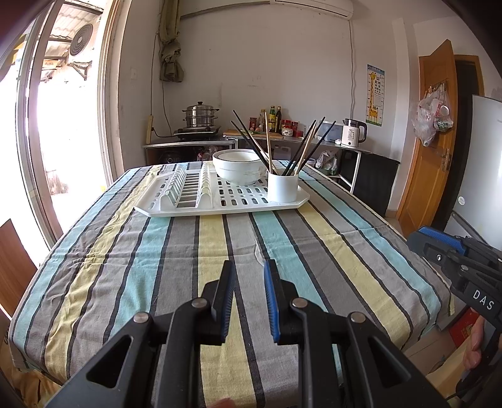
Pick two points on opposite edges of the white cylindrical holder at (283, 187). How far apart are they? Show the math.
Physical size ≈ 6.4 cm
Edge pixels: (267, 186), (297, 189)
Size in pixels = √((297 − 267)² + (189 − 186)²) = 30 px
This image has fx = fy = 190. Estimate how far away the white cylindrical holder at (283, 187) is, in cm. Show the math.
Depth = focal length × physical size ÷ size in pixels = 190 × 6.4 ÷ 30 = 40.5 cm
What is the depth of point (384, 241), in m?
0.318
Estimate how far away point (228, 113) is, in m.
1.629
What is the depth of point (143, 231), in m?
0.319
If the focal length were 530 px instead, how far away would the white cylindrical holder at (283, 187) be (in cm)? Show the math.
Depth = focal length × physical size ÷ size in pixels = 530 × 6.4 ÷ 30 = 113.1 cm
